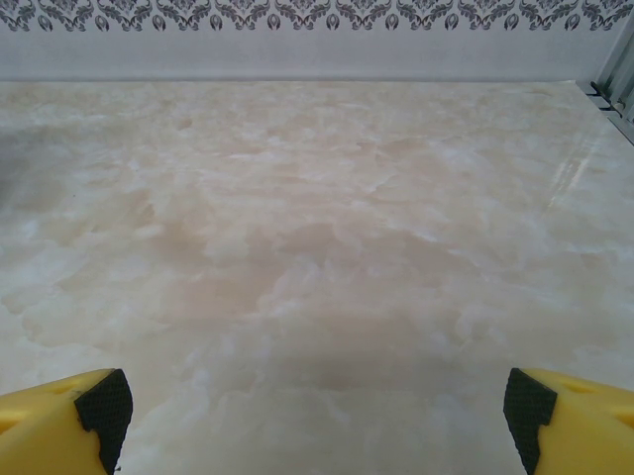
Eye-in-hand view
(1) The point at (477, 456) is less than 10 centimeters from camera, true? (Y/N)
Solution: N
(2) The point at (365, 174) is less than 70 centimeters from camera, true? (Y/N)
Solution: Y
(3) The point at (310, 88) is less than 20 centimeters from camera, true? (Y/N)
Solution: N
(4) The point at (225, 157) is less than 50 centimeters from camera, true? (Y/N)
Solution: Y
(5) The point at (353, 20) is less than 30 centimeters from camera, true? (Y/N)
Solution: N
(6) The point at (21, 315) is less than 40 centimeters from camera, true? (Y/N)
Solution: Y
